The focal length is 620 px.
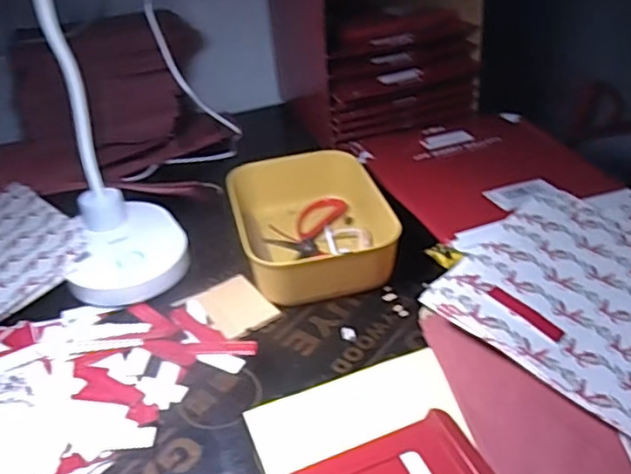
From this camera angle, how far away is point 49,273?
0.578 meters

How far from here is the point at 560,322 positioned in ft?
1.492

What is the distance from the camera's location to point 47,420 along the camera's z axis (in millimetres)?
455

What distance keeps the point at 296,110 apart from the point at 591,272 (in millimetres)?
608

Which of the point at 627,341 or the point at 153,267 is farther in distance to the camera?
the point at 153,267

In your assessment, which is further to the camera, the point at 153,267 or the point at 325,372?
the point at 153,267

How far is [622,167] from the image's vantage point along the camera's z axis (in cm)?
127.2

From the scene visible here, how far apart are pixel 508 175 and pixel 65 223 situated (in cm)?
47.0

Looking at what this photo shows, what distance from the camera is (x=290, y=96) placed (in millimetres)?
973

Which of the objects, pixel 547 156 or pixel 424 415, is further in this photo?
pixel 547 156

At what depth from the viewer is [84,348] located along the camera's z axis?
1.705ft

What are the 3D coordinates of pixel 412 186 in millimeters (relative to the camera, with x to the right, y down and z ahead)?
(105, -55, 664)

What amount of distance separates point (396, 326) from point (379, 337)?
0.067 feet

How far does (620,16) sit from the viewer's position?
44.74 inches

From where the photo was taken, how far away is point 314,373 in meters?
0.490

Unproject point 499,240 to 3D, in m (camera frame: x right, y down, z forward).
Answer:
(0.155, 0.003, 0.518)

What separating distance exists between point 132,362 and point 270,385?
0.119 m

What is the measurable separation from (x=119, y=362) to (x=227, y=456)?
136 millimetres

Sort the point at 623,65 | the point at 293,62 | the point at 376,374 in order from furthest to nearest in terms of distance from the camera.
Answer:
the point at 623,65 > the point at 293,62 > the point at 376,374

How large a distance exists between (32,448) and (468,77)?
0.631 metres

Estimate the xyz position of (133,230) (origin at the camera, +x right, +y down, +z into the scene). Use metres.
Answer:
(-0.186, -0.007, 0.631)

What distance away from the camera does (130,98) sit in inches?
29.48

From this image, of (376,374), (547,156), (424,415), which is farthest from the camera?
(547,156)
